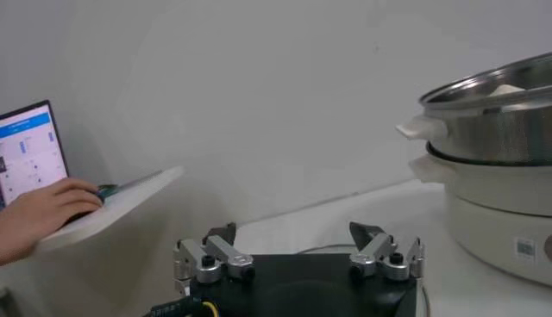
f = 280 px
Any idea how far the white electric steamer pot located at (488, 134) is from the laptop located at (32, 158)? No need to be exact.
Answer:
approx. 0.93 m
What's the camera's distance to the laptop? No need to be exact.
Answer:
approx. 0.70 m
